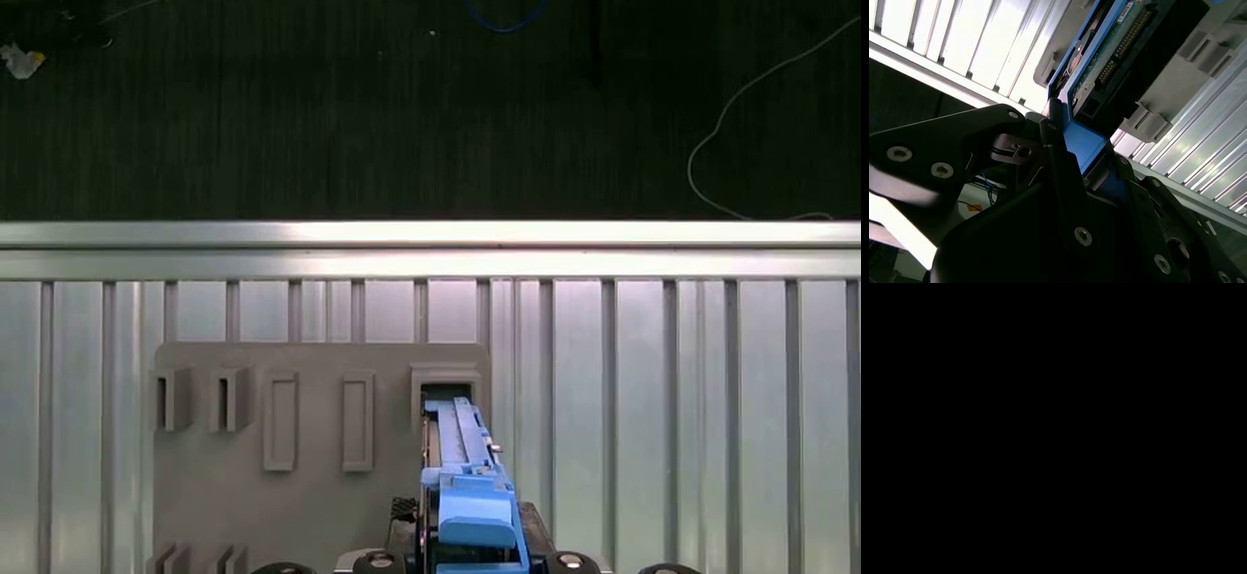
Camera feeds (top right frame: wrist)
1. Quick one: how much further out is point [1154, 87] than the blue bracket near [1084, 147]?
Roughly 0.188 meters
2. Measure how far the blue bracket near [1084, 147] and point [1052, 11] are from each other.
Roughly 0.220 meters
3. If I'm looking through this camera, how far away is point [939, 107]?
Roughly 1.213 meters
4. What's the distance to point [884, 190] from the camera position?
Roughly 0.065 meters
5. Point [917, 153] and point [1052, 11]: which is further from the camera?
Point [1052, 11]
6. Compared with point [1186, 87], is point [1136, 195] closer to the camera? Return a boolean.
True
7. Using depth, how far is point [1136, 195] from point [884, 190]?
Roughly 0.085 meters
